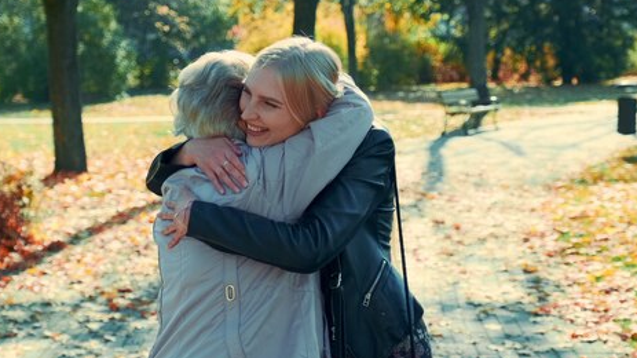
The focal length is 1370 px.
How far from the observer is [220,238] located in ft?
8.83

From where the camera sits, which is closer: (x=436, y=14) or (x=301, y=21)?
(x=301, y=21)

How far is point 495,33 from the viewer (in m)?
46.3

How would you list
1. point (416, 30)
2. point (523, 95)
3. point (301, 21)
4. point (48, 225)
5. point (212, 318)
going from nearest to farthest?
point (212, 318), point (48, 225), point (301, 21), point (523, 95), point (416, 30)

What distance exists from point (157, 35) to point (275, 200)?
45.5 meters

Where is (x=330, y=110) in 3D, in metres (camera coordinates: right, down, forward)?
(0.03, -0.14, 2.82)

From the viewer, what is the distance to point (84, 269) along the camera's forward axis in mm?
10847

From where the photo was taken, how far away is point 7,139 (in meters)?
25.0

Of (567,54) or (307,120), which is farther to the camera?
(567,54)

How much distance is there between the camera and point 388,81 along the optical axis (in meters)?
46.1

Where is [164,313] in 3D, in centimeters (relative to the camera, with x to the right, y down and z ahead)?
(-32, 28, 285)

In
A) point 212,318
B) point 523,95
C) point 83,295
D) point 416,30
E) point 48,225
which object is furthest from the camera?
point 416,30

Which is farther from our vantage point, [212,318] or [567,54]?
[567,54]

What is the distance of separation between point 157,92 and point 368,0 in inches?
311

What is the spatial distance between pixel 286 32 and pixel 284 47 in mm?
40571

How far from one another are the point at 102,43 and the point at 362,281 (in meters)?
37.6

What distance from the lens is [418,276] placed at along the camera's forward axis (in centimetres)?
1049

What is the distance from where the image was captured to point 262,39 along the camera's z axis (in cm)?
4391

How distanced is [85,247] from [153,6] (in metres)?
36.3

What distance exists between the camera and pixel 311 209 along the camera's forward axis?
2.79 meters

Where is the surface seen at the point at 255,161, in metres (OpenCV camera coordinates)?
(-0.13, -0.03, 2.77)

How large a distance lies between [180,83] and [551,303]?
6.72 m

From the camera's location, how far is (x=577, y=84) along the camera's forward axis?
46.2 metres
